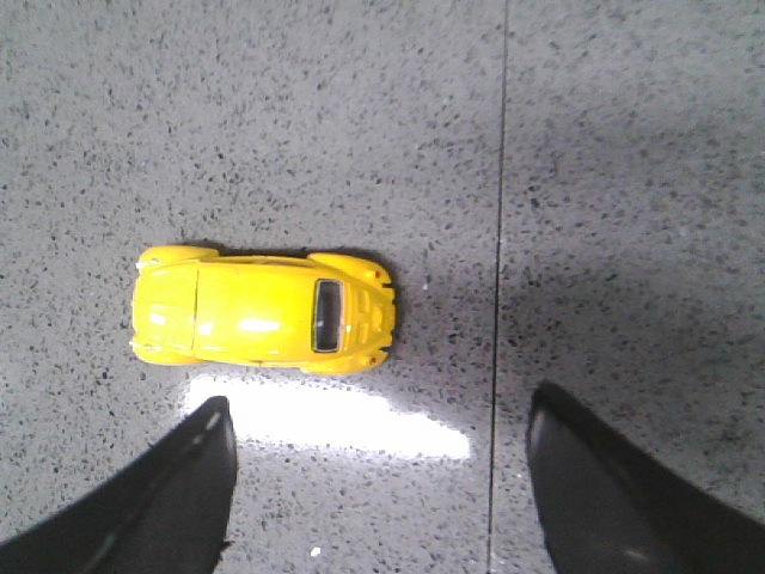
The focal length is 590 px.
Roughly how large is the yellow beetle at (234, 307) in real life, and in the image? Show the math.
True span ≈ 10.3 cm
Opposite edges: (133, 301), (395, 317)
Span in pixels = √((395 − 133)² + (317 − 301)²) = 262 px
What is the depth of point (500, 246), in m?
0.233
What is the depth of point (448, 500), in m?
0.230
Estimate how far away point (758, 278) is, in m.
0.217
